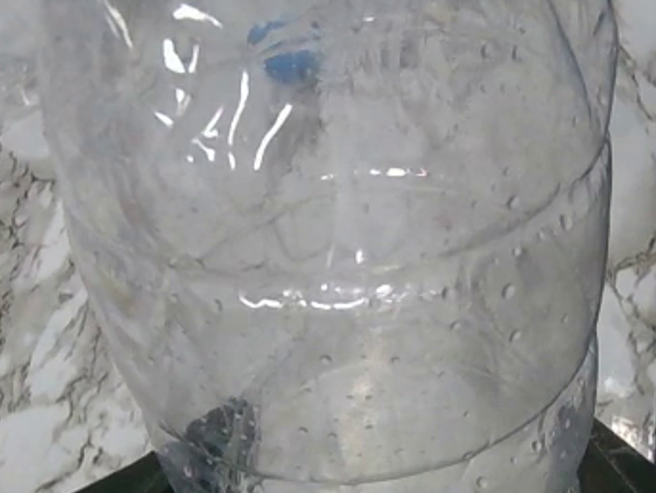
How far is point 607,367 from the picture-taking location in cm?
31.8

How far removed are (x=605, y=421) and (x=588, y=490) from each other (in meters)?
0.214

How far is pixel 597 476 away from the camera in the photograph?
0.338 feet

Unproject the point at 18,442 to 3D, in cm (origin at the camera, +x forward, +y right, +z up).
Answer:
(32.5, -12.8, -8.2)

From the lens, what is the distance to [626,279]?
34.4 cm

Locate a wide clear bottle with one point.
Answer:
[335,281]

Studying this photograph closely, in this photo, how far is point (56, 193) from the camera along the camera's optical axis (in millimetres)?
406

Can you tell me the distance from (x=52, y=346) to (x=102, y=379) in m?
0.030

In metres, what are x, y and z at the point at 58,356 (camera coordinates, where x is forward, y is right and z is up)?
(0.348, -0.119, -0.050)

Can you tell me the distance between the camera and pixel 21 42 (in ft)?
1.426

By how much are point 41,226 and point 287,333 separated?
34.7cm

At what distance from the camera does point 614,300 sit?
33.8 cm

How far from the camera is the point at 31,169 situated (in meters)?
0.419

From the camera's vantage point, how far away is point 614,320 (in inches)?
13.05
